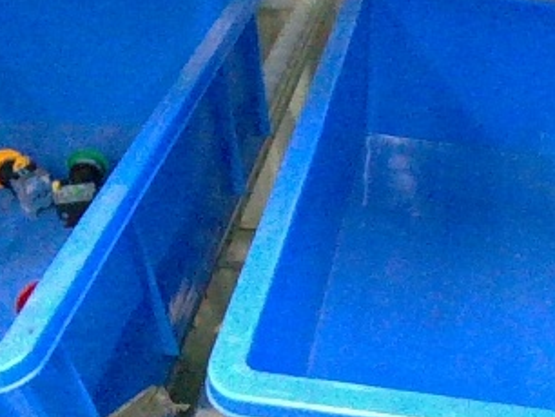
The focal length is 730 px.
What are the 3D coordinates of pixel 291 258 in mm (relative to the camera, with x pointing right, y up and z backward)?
(9, -29, -426)

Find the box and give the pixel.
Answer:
[416,399]

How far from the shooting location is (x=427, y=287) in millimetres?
594

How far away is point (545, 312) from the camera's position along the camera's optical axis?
1.848 ft

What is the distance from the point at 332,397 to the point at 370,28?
466 millimetres

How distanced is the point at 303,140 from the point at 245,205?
157mm

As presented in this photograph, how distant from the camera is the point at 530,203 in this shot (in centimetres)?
67.6

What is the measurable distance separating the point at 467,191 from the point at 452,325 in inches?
7.17

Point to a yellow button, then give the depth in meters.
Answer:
(8, 167), 0.718 meters

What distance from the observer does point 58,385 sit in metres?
0.38

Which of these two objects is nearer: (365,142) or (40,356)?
(40,356)

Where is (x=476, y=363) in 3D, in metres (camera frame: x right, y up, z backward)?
(0.150, -0.117, -0.528)

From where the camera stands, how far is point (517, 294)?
582 millimetres

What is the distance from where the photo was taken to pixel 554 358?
52.6 centimetres

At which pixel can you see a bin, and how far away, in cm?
[109, 283], 42.7 cm

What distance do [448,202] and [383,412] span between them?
41.3cm

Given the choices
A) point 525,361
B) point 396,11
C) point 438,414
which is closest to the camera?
point 438,414

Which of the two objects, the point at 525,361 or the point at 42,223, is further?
the point at 42,223

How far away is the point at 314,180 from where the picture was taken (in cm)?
47.8

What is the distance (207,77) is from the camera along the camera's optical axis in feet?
1.78
